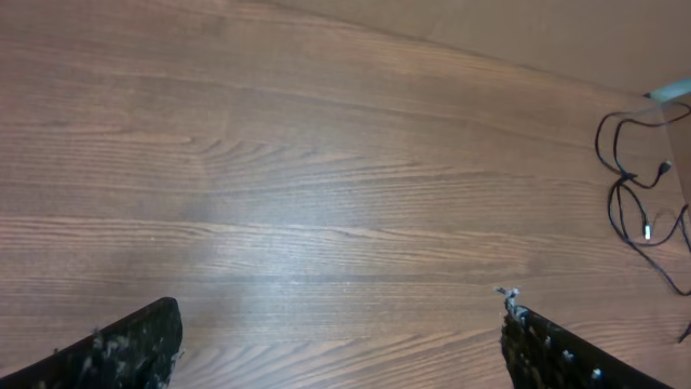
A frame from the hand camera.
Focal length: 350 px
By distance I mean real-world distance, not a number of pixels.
(1) Length of the straight line joining the spot at column 541, row 230 and the spot at column 650, row 312? Round it. Spell it out.
Solution: Thirty-two centimetres.
(2) Which has more distance from the camera: the spot at column 541, row 230 or the spot at column 365, row 370?
Solution: The spot at column 541, row 230.
(3) which is nearer, the spot at column 631, row 52 or the spot at column 377, row 281
Solution: The spot at column 377, row 281.
